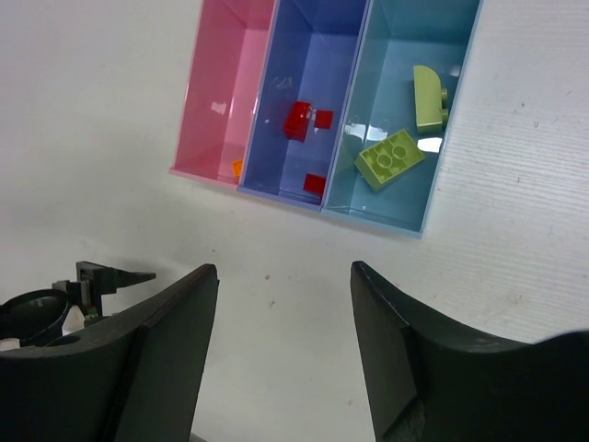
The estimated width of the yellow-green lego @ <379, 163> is 3.1 centimeters.
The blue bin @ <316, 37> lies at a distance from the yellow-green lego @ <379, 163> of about 14.3 centimeters.
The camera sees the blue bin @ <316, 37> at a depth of 34.2 centimeters.
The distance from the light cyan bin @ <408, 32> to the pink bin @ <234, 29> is 16.6 centimeters.
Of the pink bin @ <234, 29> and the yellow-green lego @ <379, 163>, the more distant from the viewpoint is the pink bin.
